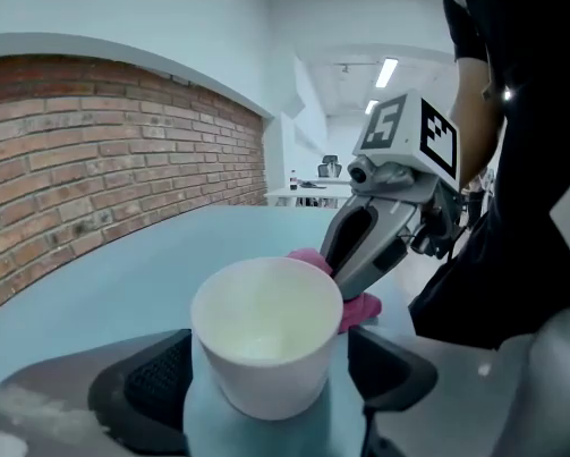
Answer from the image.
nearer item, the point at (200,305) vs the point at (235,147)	point at (200,305)
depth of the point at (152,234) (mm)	429
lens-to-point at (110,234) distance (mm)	389
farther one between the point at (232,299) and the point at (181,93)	point at (181,93)
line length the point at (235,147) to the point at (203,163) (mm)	314
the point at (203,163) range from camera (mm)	768
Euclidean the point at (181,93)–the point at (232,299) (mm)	908
